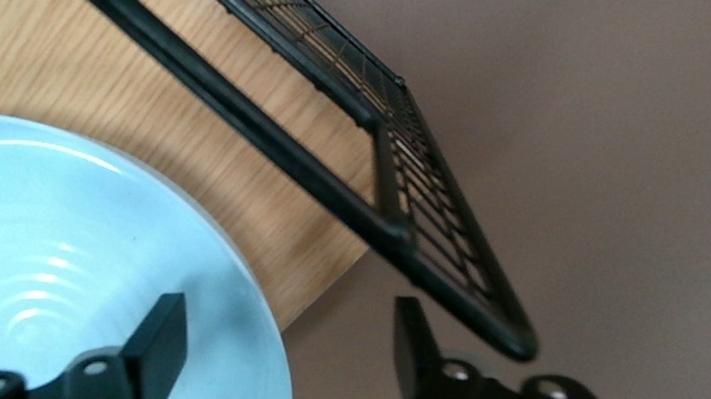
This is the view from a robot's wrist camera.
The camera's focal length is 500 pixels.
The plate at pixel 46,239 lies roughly 8.7 cm from the fingertips.
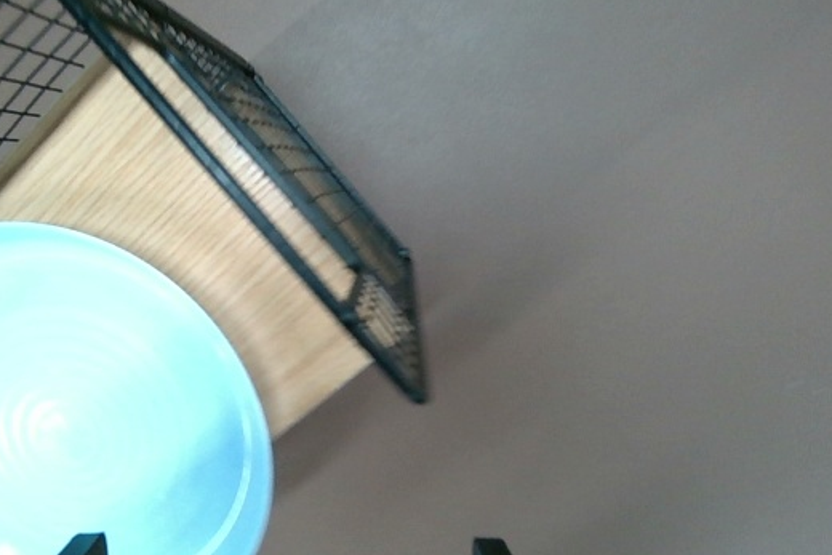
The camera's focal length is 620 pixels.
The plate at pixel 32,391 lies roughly 15.4 cm from the fingertips.
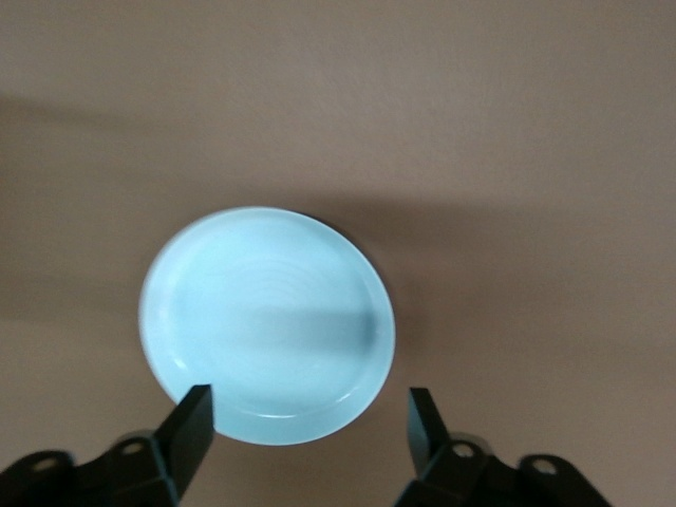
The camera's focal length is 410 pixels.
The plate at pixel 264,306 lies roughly 15.4 cm from the fingertips.
